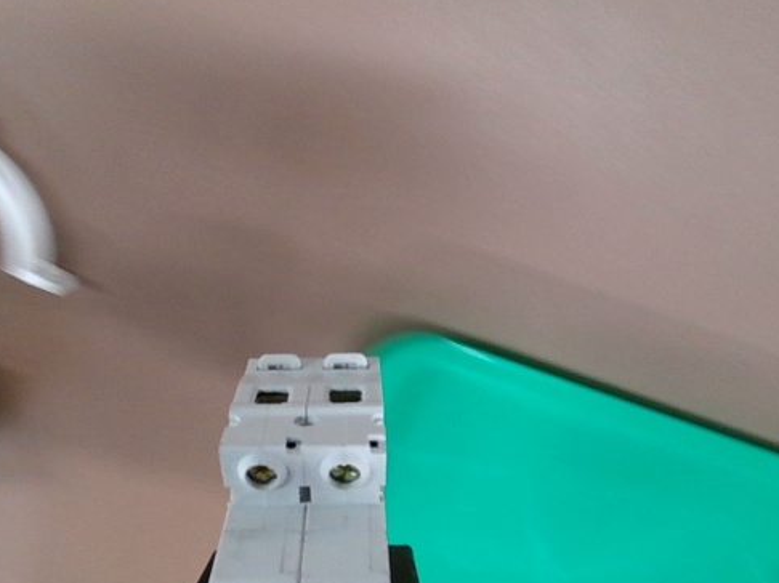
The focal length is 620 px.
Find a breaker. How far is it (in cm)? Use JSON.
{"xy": [300, 582], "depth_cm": 12.0}
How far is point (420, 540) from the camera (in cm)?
39.2
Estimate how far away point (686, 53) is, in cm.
27.1
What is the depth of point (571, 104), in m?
0.28
